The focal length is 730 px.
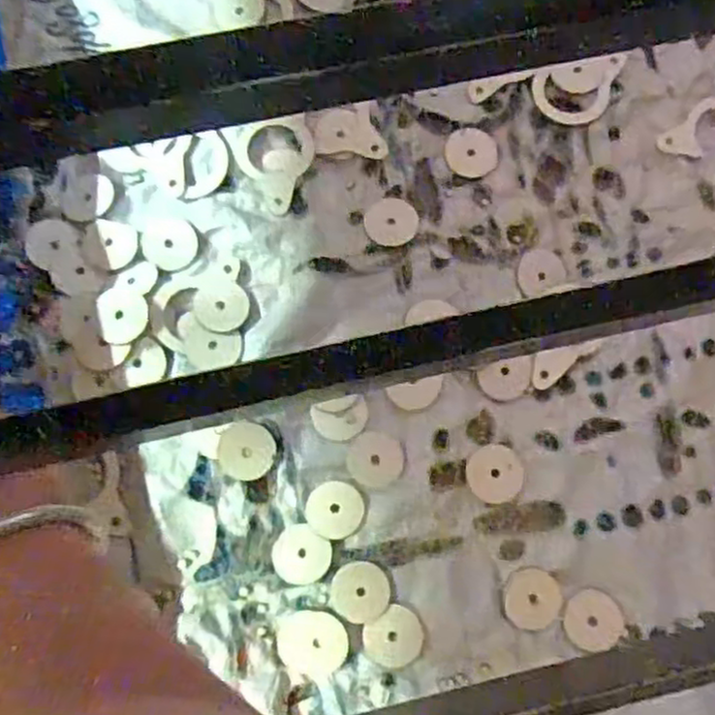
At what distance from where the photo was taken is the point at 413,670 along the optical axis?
39.3cm

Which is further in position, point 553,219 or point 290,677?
point 553,219

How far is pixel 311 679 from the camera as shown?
1.279 feet

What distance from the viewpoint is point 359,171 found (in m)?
0.44

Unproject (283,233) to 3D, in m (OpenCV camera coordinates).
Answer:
(-0.044, -0.074, 0.433)

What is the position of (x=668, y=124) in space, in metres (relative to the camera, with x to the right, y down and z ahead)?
(0.191, -0.143, 0.445)

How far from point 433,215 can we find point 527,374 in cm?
11.0

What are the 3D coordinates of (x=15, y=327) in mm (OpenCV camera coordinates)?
(-195, -17, 414)

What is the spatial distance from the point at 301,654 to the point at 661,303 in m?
0.28

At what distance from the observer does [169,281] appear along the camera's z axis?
428 mm

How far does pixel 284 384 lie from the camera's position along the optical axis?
415 millimetres

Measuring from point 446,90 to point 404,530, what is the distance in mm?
269

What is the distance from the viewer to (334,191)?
44.6 centimetres

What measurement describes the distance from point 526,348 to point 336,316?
112mm

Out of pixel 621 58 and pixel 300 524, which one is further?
pixel 621 58

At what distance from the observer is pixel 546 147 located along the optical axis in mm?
447

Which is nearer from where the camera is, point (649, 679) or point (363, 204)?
point (649, 679)

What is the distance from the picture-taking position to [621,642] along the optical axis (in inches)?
15.47

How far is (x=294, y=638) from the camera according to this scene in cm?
39.3

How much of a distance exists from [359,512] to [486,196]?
20.6 cm

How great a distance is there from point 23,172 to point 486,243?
282 mm
